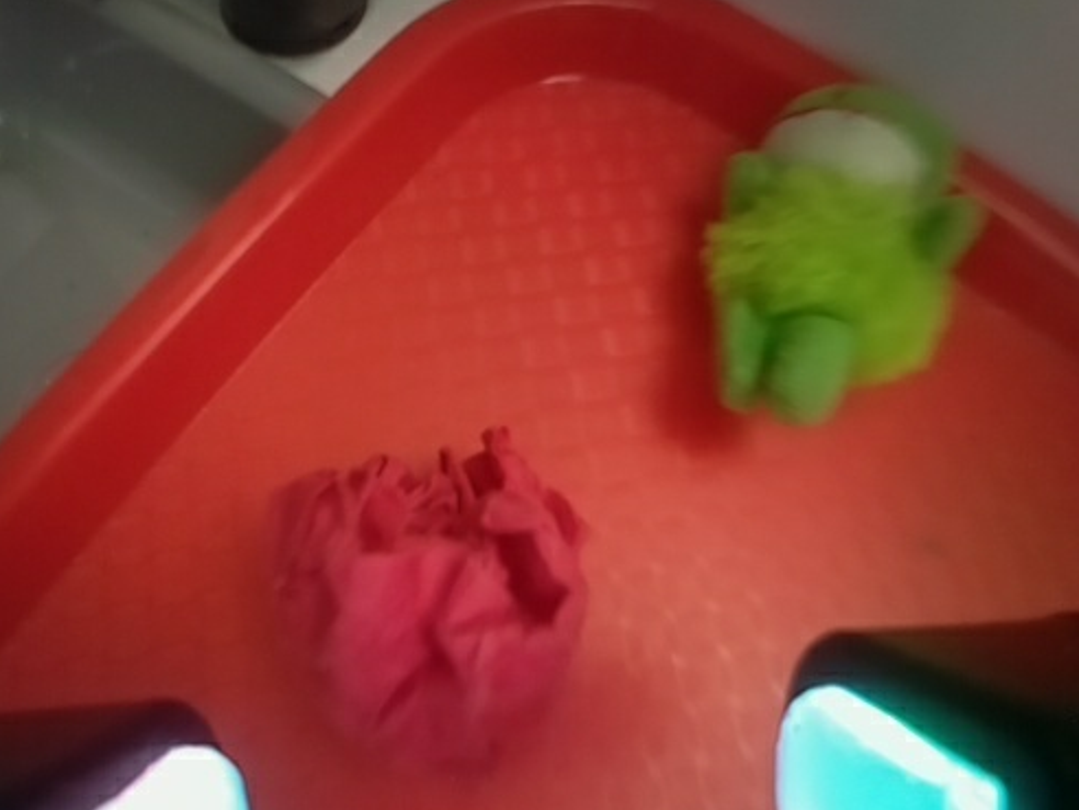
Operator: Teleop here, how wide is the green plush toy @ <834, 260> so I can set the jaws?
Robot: 4.2 centimetres wide.
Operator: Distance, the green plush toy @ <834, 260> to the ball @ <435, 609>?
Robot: Around 8.6 centimetres, point to point.
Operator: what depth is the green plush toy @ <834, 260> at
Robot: 11.8 centimetres from the camera.
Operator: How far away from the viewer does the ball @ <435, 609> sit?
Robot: Its depth is about 8.7 centimetres.
